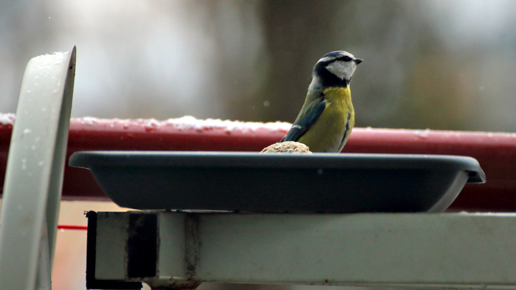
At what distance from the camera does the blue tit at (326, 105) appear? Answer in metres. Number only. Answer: 0.351
